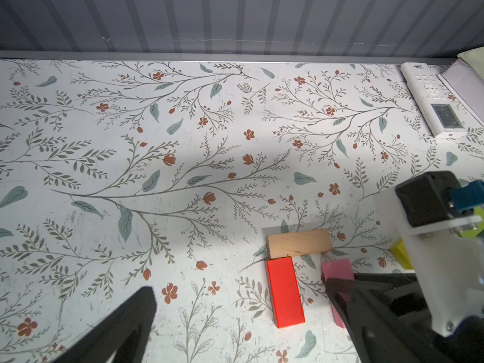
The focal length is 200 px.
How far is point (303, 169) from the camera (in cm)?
29.1
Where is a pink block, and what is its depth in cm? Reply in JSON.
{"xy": [336, 269], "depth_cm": 22.0}
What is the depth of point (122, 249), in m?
0.225
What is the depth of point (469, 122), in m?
0.370
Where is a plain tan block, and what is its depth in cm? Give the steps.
Location: (296, 243)
Edges: (268, 247), (330, 240)
Apparent size = sqrt((330 - 268)^2 + (247 - 240)^2) = 62 px
Physical size: about 7.5 cm
Distance = focal length * physical size / apparent size = 200 * 7.5 / 62 = 24.2 cm
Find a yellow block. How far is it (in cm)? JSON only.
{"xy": [399, 251], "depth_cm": 25.1}
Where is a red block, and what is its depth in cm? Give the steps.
Location: (286, 298)
Edges: (271, 294), (298, 289)
Apparent size = sqrt((298 - 271)^2 + (294 - 289)^2) = 27 px
Physical size: about 2.9 cm
Distance = focal length * physical size / apparent size = 200 * 2.9 / 27 = 21.5 cm
